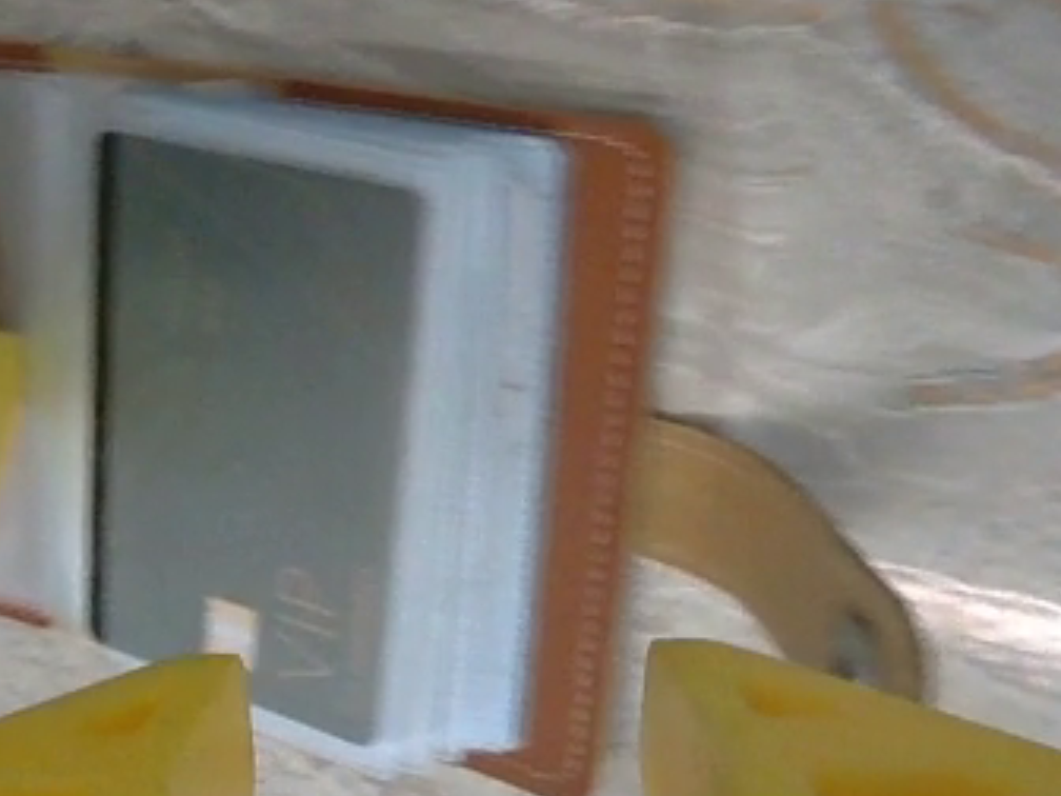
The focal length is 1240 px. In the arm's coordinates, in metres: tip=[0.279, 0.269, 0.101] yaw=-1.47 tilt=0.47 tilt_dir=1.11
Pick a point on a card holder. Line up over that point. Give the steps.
Card holder: at (642, 481)
Where the gripper would land: (688, 379)
Error right in the image: about -0.005 m
Error up in the image: about -0.015 m
Image right, in the arm's axes = (cos(yaw), sin(yaw)) = (cos(-1.47), sin(-1.47)) = (0.101, -0.995)
Image up, in the arm's axes = (-sin(yaw), cos(yaw)) = (0.995, 0.101)
Move = error right * image right + error up * image up = -0.005 * (0.101, -0.995) + (-0.015) * (0.995, 0.101) = (-0.015, 0.003) m
New position = tip + move = (0.279, 0.269) + (-0.015, 0.003) = (0.264, 0.272) m
Distance to move = sqrt((-0.015)^2 + 0.003^2) = 0.015 m
Lined up already (within 0.02 m)? 0.015 < 0.02, so yes
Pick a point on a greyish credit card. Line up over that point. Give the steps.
Greyish credit card: at (257, 282)
Where the gripper would land: (688, 379)
Error right in the image: about -0.058 m
Error up in the image: about 0.013 m
Image right, in the arm's axes = (cos(yaw), sin(yaw)) = (cos(-1.47), sin(-1.47)) = (0.101, -0.995)
Image up, in the arm's axes = (-sin(yaw), cos(yaw)) = (0.995, 0.101)
Move = error right * image right + error up * image up = -0.058 * (0.101, -0.995) + 0.013 * (0.995, 0.101) = (0.007, 0.059) m
New position = tip + move = (0.279, 0.269) + (0.007, 0.059) = (0.286, 0.328) m
Distance to move = sqrt(0.007^2 + 0.059^2) = 0.059 m
Lined up already (within 0.02 m)? 0.059 >= 0.02, so no
